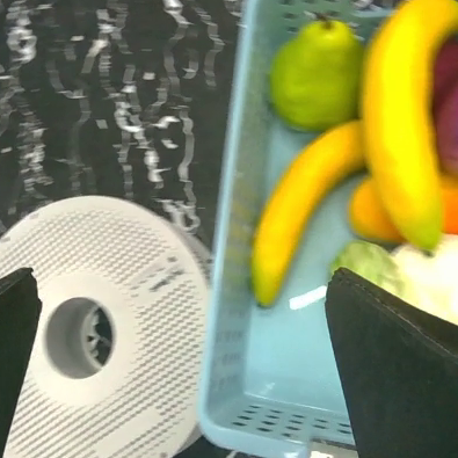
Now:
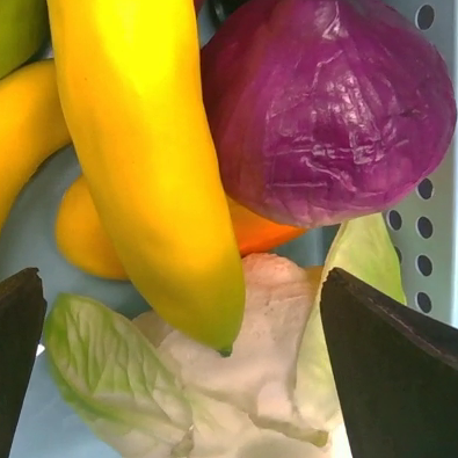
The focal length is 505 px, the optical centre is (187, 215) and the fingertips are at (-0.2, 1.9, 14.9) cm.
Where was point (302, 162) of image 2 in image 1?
out of view
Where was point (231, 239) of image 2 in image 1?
[435, 179]
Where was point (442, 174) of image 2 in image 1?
out of view
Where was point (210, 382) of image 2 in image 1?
[418, 275]
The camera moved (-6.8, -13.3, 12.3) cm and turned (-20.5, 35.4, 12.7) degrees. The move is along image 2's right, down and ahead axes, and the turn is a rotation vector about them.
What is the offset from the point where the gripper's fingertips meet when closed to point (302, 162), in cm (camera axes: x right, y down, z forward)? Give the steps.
Same point in image 1: out of view, so can't triangulate
Depth by eye ≈ 13.1 cm
Right of the camera = (x - centre x) * depth / focal length = (302 - 187) * 13.1 / 505 = 3.0 cm
Down from the camera = (y - centre y) * depth / focal length = (162 - 215) * 13.1 / 505 = -1.4 cm
From the fingertips = (right, down, depth) - fingertips = (3.0, -1.4, 13.1) - (-0.2, 1.9, 14.9) = (3.2, -3.3, -1.8) cm
Between the fingers? no
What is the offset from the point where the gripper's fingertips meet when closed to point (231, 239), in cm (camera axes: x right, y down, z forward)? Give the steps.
Same point in image 1: (435, 179)
Lens distortion: small
Without the rotation = (435, 179) rotated by (20.5, -35.4, -12.7) degrees = (76, -29)
Parallax in y = -29 - 239 = -268 px
Pixels from centre = -29 - 215 = -244 px
Depth = (focal length * move down - pixels from centre * move ahead) / parallax = (505 * (-13.3) - (-244) * 12.3) / (-268) = (-6716.5 - (-3001.2)) / (-268) = -3715.3 / (-268) = 13.9 cm
Right of the camera = (x - centre x) * depth / focal length = (231 - 187) * 13.9 / 505 = 1.2 cm
Down from the camera = (y - centre y) * depth / focal length = (239 - 215) * 13.9 / 505 = 0.7 cm
From the fingertips = (right, down, depth) - fingertips = (1.2, 0.7, 13.9) - (-0.2, 1.9, 14.9) = (1.4, -1.2, -1.0) cm
Between the fingers? maybe
